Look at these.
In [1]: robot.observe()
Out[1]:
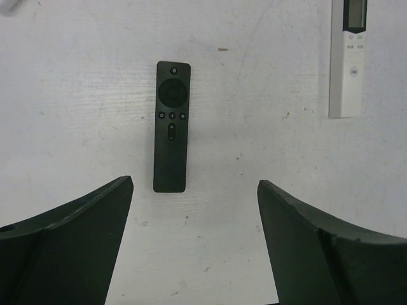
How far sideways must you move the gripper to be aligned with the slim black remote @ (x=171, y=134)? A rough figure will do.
33 mm to the left
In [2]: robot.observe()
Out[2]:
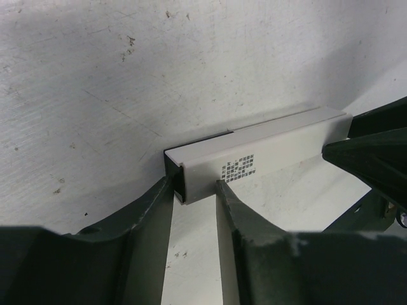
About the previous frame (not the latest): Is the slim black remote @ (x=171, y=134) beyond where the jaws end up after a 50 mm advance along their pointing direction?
Yes
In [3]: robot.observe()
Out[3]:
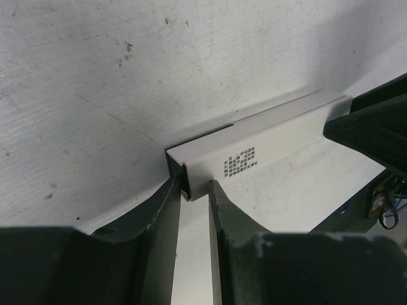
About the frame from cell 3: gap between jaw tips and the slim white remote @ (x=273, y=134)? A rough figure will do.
61 mm
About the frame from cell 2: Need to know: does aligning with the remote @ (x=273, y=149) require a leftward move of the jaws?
No
